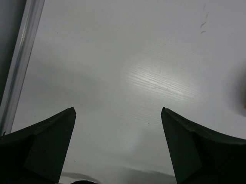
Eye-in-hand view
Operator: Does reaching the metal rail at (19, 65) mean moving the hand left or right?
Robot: left
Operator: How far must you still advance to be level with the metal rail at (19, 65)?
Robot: approx. 6.7 inches
